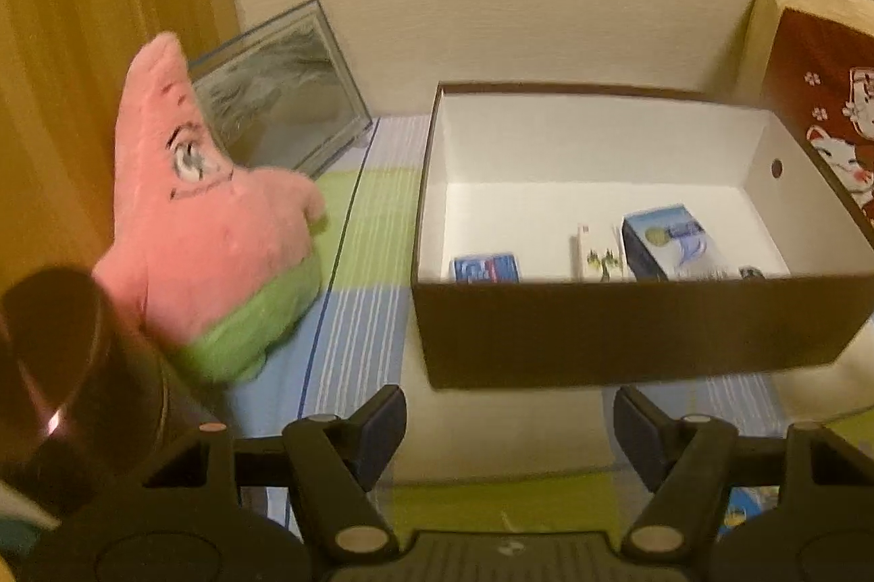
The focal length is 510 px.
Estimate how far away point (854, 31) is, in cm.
36.3
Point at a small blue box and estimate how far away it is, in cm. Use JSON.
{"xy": [498, 267], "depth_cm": 39.4}
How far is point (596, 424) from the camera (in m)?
0.341
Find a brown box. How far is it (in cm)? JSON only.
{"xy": [521, 163], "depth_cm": 49.7}
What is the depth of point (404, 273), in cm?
42.9
